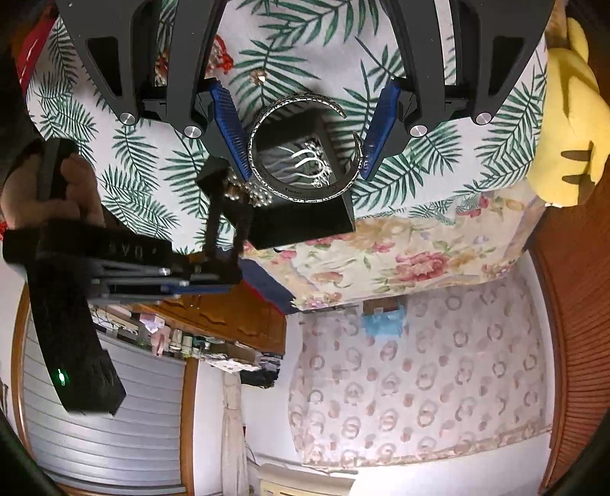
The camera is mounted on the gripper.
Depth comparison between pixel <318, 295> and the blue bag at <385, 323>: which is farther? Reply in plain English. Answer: the blue bag at <385, 323>
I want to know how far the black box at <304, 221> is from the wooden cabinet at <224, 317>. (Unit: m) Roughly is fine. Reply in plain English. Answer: About 1.54m, straight-line.
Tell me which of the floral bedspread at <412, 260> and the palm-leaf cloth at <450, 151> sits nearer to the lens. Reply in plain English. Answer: Pretty sure it's the palm-leaf cloth.
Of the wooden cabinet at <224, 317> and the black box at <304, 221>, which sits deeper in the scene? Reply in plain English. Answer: Farther: the wooden cabinet
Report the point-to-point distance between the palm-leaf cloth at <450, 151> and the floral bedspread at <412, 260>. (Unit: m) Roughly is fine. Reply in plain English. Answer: About 0.83m apart.
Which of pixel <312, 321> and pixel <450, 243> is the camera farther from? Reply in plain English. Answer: Pixel <312, 321> is further.
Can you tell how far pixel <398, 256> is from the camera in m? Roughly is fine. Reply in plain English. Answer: It's roughly 0.94m from the lens.
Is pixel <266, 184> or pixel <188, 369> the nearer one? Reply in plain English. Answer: Should be pixel <266, 184>.
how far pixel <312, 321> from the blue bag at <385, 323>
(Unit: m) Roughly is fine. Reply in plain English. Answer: Roughly 0.70m.
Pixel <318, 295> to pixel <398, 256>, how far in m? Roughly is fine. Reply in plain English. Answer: I'd say 0.55m.
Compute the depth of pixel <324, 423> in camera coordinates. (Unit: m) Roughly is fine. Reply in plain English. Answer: I'd say 1.56m.
